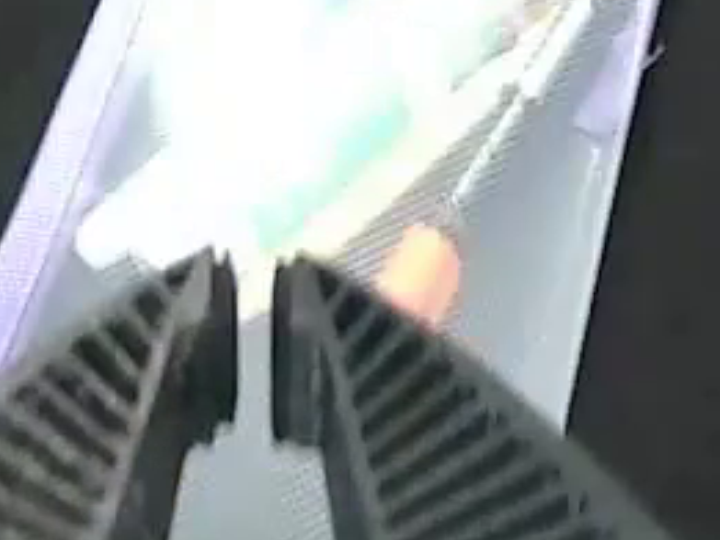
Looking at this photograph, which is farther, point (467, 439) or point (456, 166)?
point (456, 166)

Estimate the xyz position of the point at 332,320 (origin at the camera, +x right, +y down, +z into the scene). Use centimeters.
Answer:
(-0.3, 0.5, 12.1)

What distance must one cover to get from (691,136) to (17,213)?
0.158 m

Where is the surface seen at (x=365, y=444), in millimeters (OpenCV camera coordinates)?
(0, 14, 105)

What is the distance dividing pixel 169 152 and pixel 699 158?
12.5 centimetres

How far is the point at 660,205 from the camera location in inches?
11.65

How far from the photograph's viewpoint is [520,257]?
0.940ft

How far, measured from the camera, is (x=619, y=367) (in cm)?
28.5

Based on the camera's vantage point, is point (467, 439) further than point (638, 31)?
No

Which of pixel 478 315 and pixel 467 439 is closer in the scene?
pixel 467 439

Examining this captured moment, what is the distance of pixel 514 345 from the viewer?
281 mm

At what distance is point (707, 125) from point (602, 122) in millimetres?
27

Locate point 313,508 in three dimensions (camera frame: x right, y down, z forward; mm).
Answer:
(-10, 48, 266)

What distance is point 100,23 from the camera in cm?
28.8

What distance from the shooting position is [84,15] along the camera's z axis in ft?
0.946

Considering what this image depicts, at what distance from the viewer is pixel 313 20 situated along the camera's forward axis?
295 millimetres

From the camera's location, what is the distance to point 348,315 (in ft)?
0.404

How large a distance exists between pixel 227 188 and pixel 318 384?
16.6cm

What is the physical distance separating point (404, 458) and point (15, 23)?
0.702ft

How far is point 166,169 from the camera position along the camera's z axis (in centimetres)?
28.1

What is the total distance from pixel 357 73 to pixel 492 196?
0.141 ft
